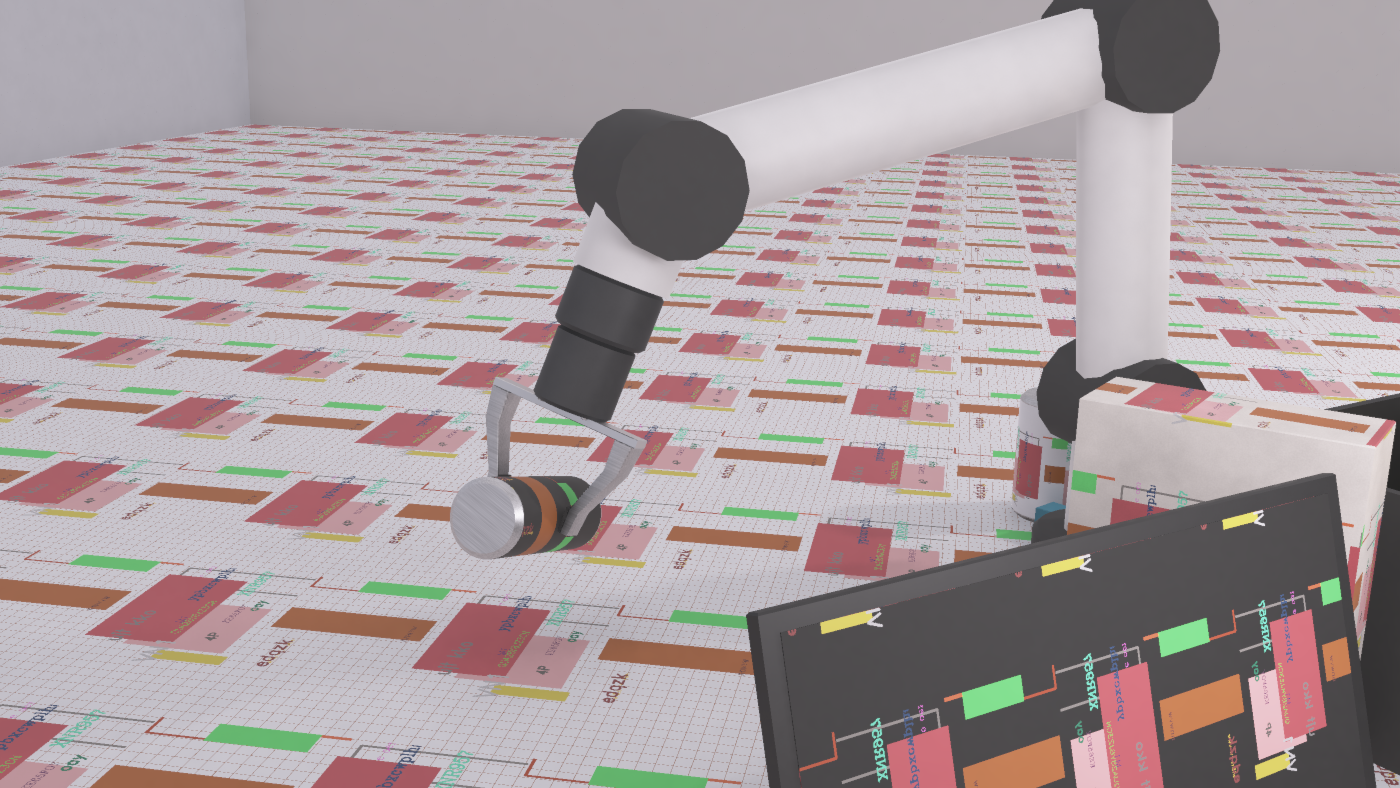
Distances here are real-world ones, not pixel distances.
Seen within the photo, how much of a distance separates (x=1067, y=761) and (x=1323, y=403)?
1.259 meters

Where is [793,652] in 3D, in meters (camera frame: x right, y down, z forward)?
(0.035, 0.098, 0.569)

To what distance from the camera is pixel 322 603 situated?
1113mm

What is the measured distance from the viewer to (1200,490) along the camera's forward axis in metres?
0.850

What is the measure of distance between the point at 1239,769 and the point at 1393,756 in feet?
0.880

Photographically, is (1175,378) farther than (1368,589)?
Yes

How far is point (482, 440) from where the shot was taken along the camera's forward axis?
1524 mm

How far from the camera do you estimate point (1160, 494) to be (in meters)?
0.863

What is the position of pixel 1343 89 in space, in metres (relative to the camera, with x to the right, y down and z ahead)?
(1.823, -0.862, 4.250)

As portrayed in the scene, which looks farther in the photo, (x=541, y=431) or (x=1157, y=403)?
(x=541, y=431)

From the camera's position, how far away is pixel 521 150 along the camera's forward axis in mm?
4277

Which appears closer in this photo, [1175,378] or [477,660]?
[477,660]

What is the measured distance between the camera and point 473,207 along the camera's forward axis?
3.141m

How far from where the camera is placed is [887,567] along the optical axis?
121.2cm

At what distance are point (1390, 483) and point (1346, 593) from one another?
0.424 m

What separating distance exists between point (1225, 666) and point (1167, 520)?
0.254 feet

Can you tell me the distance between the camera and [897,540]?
127.3cm

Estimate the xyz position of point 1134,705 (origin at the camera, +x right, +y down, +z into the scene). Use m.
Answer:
(0.193, 0.138, 0.665)

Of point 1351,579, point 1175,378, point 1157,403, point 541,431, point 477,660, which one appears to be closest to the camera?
point 1351,579

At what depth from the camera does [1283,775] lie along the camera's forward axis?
71.6 cm

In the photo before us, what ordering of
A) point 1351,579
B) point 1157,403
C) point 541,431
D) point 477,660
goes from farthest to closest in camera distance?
point 541,431, point 477,660, point 1157,403, point 1351,579

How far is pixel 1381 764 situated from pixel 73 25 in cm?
375.6

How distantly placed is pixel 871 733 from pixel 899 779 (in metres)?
0.024
